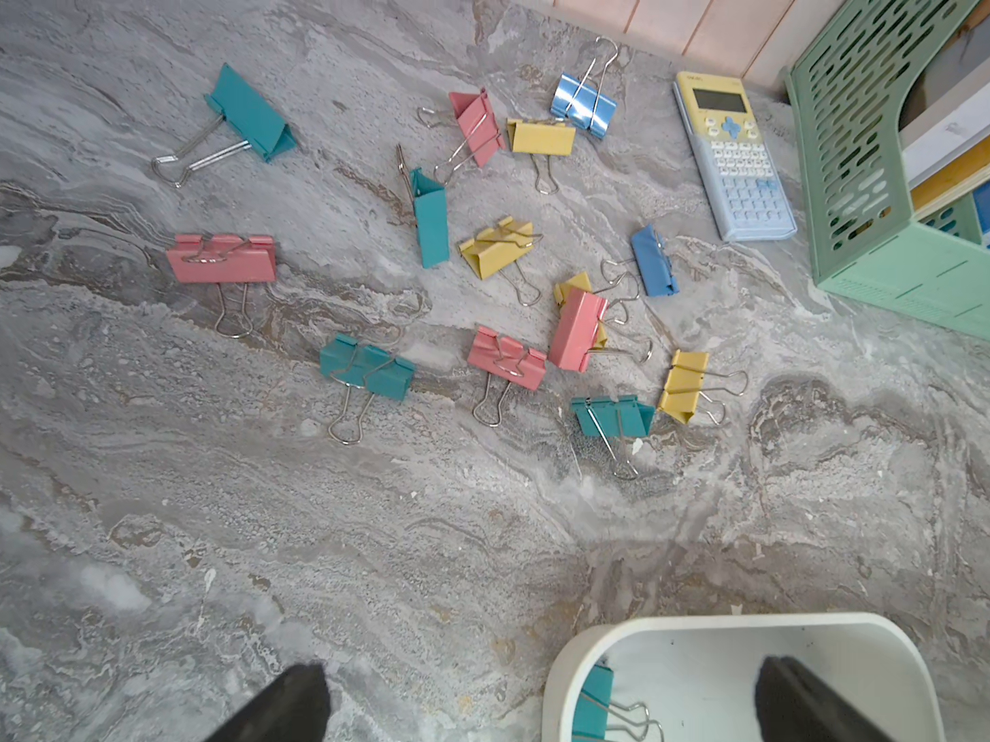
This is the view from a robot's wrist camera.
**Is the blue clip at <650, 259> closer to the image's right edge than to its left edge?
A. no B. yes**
B.

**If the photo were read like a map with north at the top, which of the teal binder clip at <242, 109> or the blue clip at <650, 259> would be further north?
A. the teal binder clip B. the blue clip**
A.

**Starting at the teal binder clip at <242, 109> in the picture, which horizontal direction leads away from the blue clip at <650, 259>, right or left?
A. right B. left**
B.

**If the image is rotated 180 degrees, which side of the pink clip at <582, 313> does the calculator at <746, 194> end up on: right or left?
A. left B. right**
A.

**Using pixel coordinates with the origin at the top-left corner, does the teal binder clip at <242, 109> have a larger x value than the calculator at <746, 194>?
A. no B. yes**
A.

